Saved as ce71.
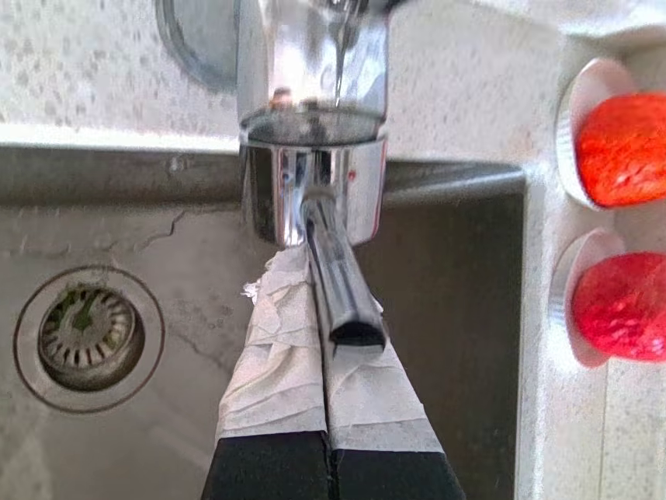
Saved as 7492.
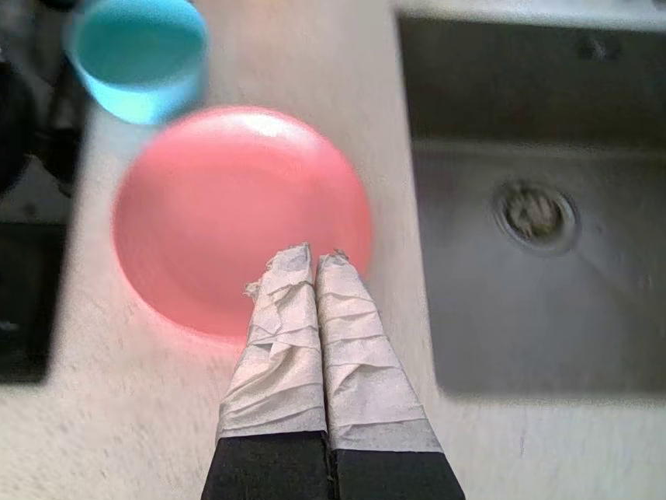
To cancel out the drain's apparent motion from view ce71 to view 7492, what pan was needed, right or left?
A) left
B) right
B
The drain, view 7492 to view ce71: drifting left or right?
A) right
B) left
B
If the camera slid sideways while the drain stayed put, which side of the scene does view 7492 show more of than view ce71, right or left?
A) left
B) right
A
